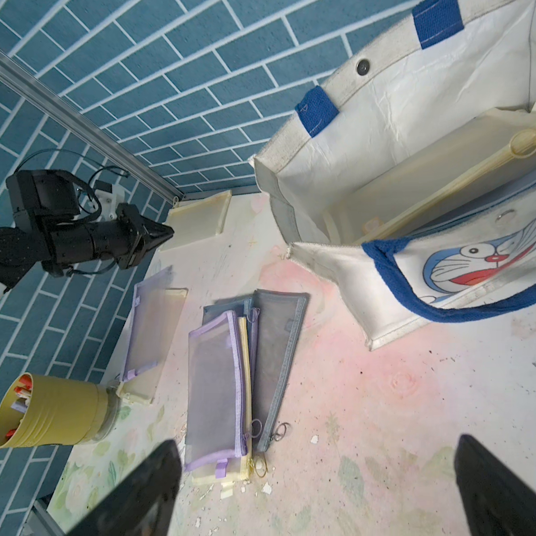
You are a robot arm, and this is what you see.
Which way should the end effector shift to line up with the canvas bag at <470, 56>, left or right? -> Right
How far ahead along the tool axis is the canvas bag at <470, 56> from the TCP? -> 30.5 cm
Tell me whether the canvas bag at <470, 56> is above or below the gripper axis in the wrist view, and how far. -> Up by 13.8 cm
